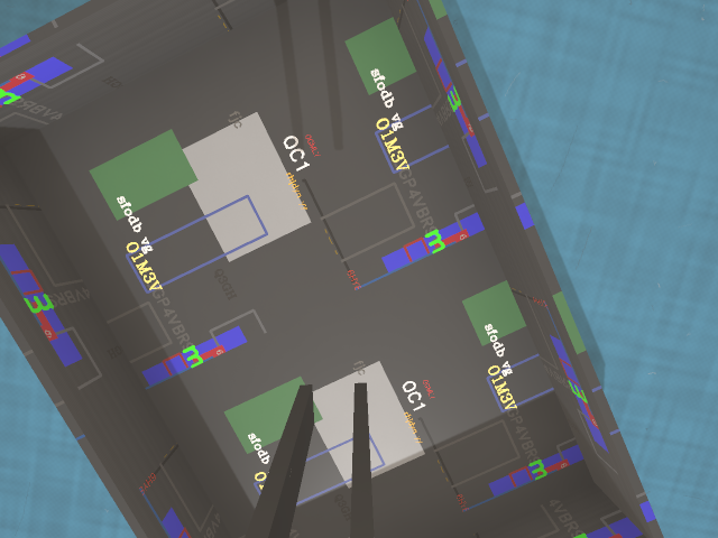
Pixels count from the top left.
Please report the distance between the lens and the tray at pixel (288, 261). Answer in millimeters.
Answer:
168 millimeters
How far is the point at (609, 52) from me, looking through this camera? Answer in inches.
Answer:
6.3 inches
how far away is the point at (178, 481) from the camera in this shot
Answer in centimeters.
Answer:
16.8 centimeters
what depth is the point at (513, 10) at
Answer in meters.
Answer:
0.158 meters
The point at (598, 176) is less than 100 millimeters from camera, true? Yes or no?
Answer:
No
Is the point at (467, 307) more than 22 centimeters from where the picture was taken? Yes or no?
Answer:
No
